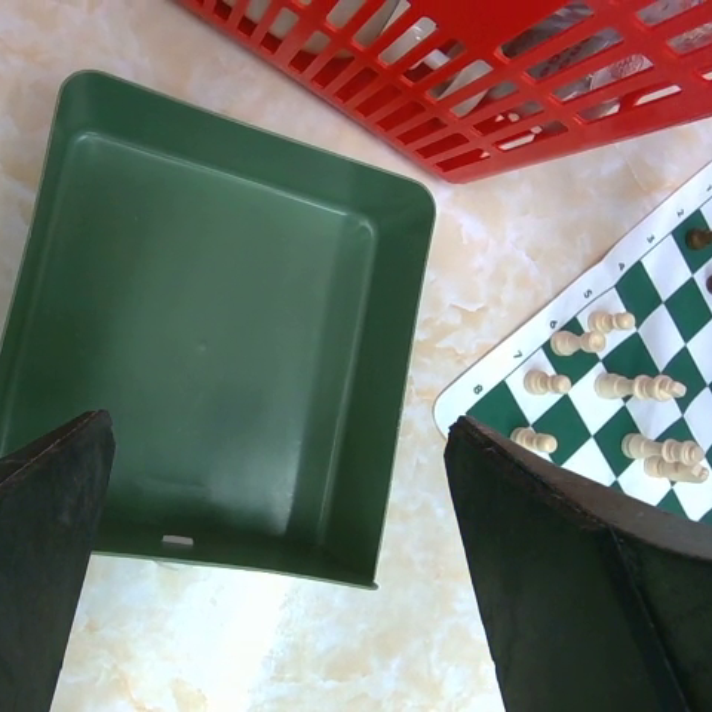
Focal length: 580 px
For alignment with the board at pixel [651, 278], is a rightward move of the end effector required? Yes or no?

Yes.

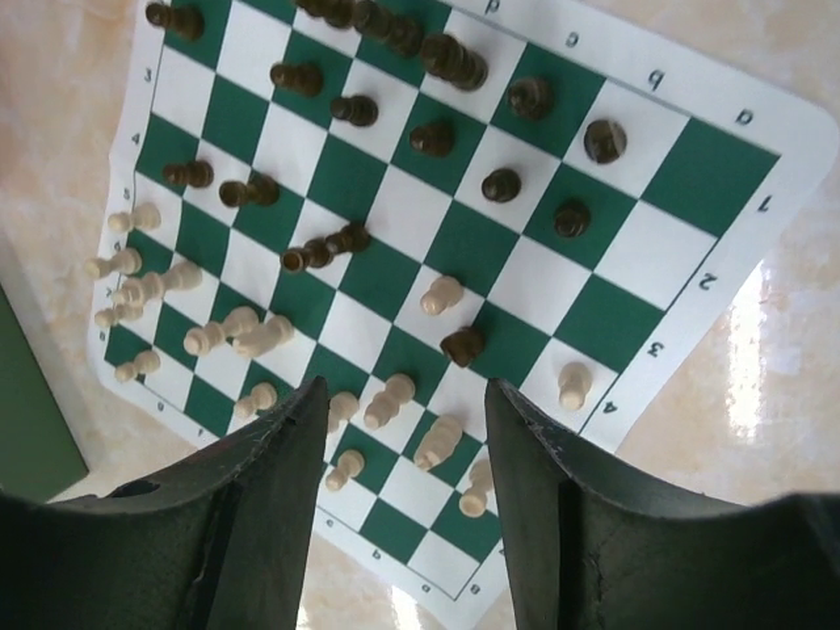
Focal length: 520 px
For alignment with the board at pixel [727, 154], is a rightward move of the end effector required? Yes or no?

Yes.

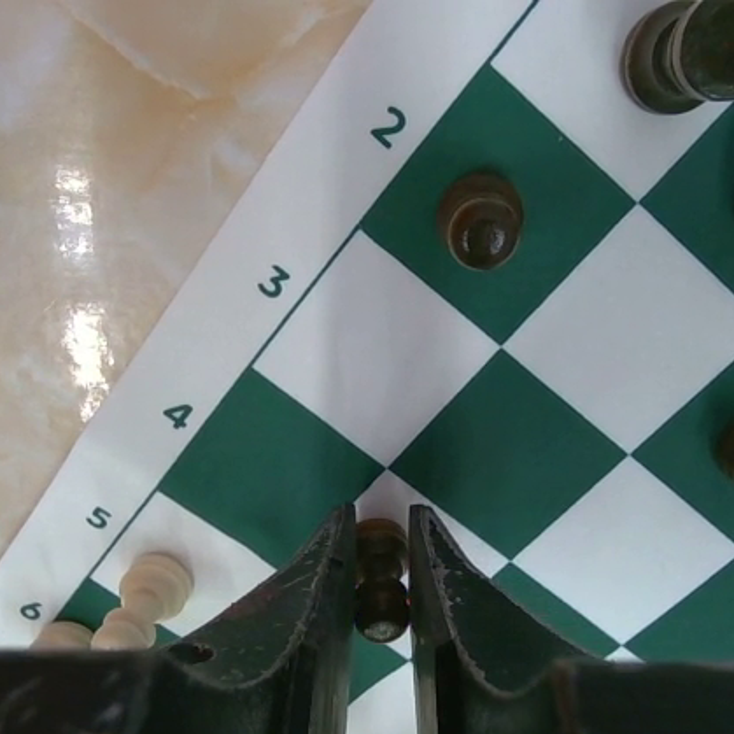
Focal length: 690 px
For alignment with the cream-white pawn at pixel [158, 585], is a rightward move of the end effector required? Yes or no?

No.

